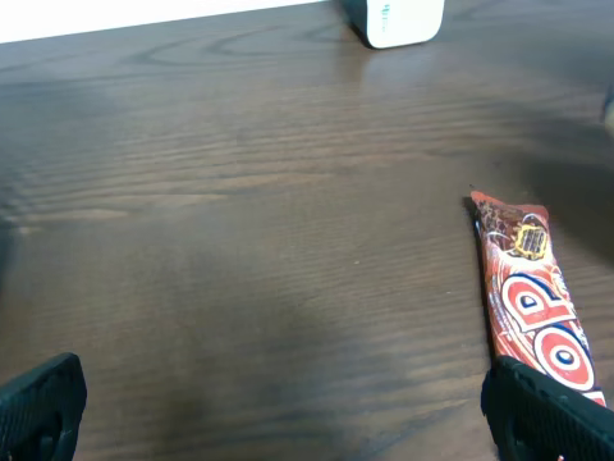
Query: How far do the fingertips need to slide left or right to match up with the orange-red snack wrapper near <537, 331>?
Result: Right by 13.5 centimetres.
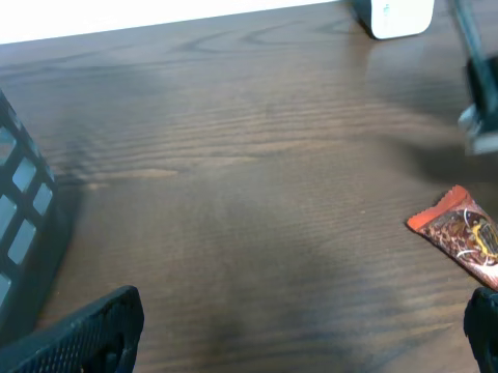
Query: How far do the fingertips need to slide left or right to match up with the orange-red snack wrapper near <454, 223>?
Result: Right by 11.5 centimetres.
